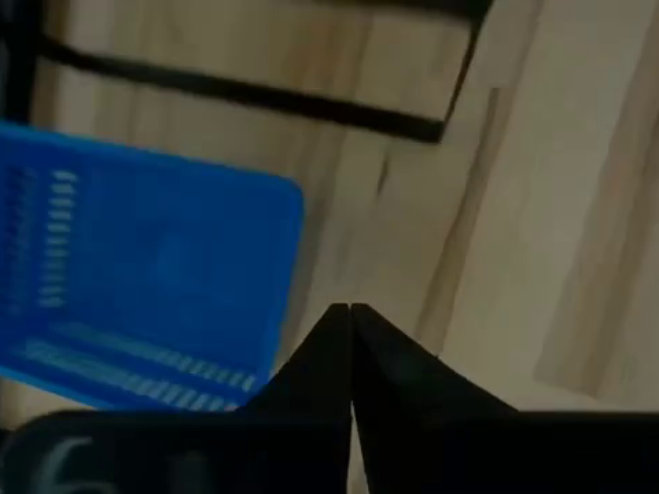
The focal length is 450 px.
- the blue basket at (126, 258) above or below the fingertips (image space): Above
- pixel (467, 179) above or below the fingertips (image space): Above
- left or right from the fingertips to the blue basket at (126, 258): Left
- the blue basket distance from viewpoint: 24.5 centimetres
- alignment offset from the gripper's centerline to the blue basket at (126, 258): 11.4 centimetres left; 3.2 centimetres down
